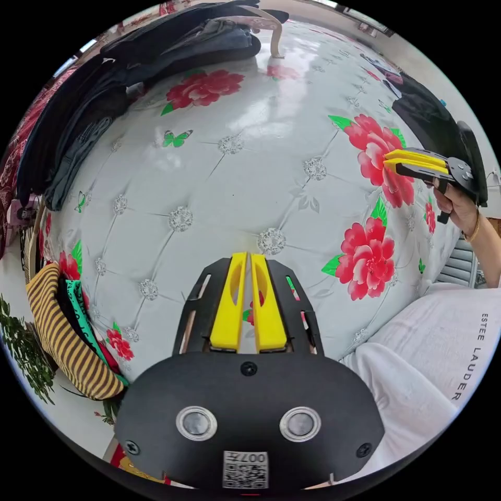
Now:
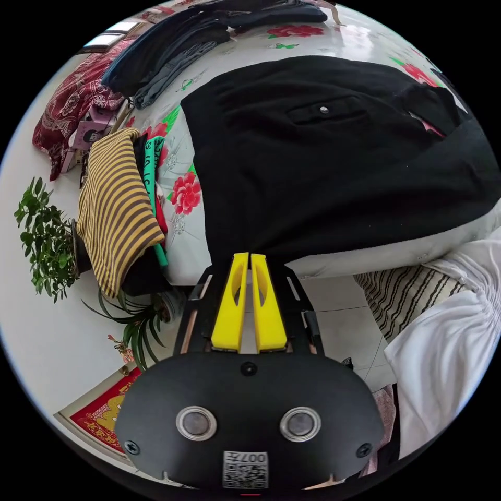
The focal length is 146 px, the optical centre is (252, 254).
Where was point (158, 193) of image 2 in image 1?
[98, 338]
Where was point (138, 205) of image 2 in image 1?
[96, 372]
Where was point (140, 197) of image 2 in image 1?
[93, 365]
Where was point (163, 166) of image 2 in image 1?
[90, 312]
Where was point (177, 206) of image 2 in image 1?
[117, 351]
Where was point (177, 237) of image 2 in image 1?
[127, 371]
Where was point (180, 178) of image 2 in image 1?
[109, 330]
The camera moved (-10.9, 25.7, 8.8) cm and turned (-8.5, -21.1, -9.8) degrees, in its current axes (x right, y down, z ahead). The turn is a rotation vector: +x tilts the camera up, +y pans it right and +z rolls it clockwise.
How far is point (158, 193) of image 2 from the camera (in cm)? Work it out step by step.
Match in image 1: (98, 338)
Lens distortion: too large to triangulate
Estimated depth ~ 28.5 cm
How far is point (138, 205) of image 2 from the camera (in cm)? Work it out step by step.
Match in image 1: (96, 372)
Lens distortion: too large to triangulate
Estimated depth ~ 19.6 cm
